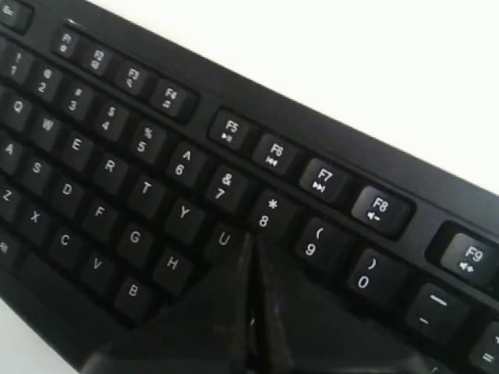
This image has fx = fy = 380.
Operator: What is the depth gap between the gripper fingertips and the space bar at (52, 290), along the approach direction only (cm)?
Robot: about 4.0 centimetres
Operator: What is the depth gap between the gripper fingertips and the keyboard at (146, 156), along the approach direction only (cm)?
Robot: about 4.5 centimetres
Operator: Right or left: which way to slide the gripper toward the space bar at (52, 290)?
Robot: left
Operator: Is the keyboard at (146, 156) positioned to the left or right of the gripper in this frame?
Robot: left
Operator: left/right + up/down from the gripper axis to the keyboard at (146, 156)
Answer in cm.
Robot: left 4.2 centimetres / up 2.6 centimetres
